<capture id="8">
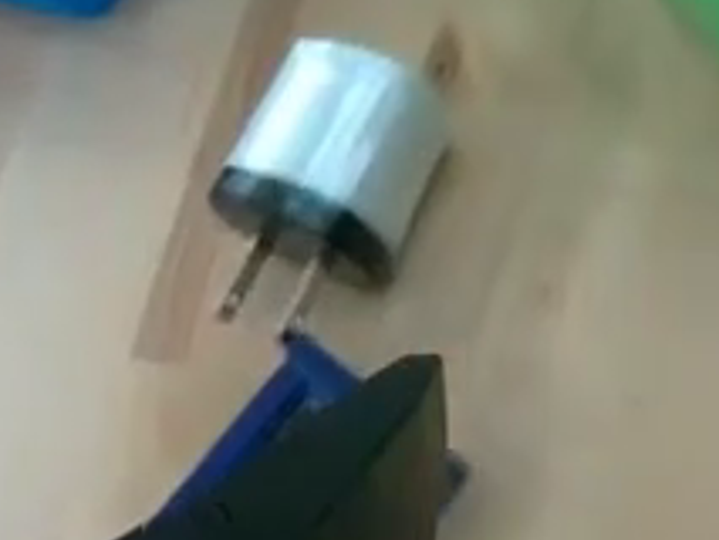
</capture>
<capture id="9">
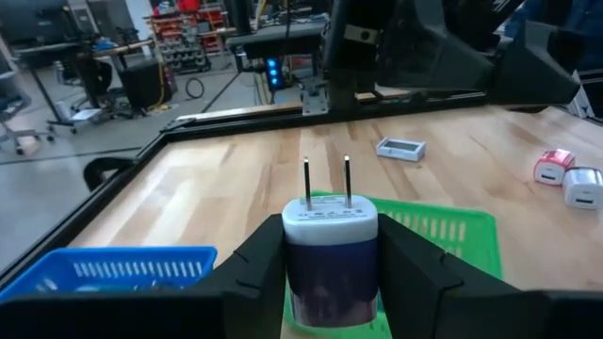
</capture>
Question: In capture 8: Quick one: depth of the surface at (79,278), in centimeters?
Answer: 22.8 cm

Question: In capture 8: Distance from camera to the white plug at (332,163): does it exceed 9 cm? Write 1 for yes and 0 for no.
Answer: 1

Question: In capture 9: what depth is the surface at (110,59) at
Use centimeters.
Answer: 426.0 cm

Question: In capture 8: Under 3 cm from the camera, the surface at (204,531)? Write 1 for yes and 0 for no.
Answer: 0

